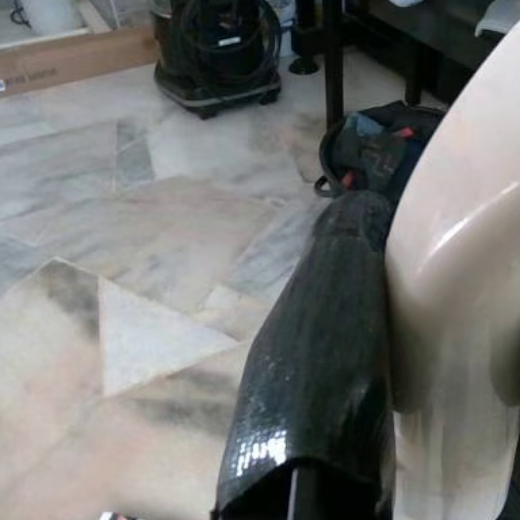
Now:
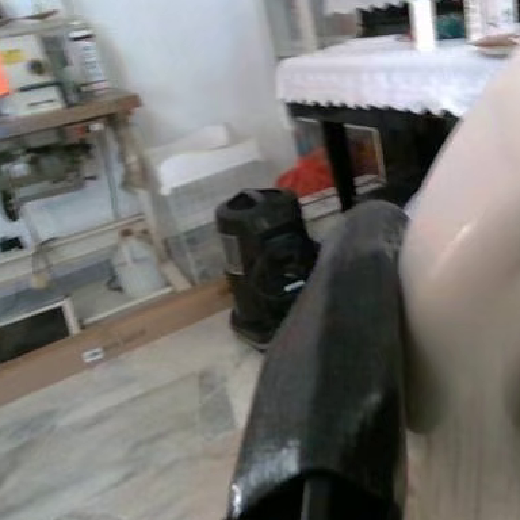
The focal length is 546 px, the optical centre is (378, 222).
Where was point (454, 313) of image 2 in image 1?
moved
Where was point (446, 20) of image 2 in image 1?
out of view
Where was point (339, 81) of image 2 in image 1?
out of view
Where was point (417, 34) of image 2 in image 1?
out of view
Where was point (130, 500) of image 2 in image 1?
[37, 229]
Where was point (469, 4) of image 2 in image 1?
out of view
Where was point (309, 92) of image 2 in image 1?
out of view
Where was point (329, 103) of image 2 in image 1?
out of view
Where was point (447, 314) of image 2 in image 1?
moved
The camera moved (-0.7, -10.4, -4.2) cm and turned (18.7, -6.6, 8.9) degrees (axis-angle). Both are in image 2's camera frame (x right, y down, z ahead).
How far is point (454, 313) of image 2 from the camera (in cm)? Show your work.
Match in image 1: it moved, so can't triangulate
Depth by eye ≈ 6.3 cm
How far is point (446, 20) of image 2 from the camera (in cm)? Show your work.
Match in image 1: out of view, so can't triangulate
Depth by eye ≈ 116.5 cm
